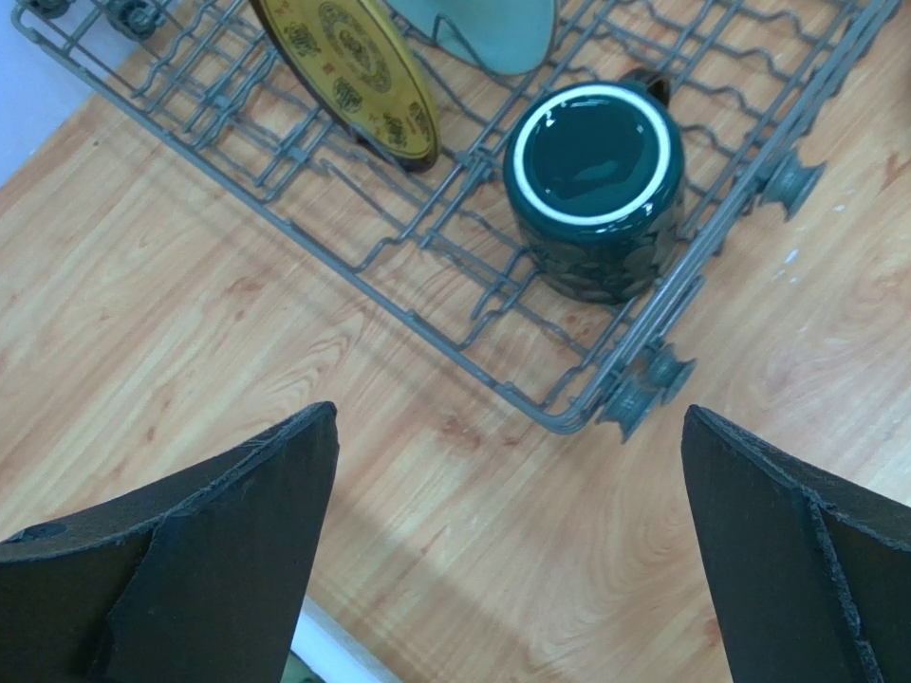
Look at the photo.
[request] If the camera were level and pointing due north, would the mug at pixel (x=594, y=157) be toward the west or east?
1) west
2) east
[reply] 2)
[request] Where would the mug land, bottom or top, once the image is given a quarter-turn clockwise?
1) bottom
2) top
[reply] 1)
